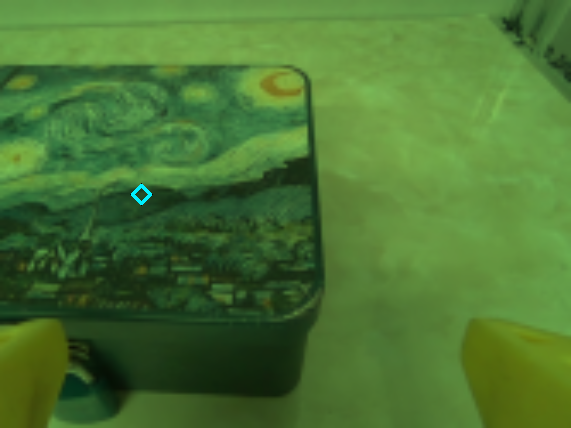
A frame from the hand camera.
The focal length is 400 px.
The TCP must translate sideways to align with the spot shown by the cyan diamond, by 4.2 cm to the left.
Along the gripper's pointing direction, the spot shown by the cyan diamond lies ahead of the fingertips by 5.5 cm.
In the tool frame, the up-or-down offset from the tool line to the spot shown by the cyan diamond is 1.0 cm up.
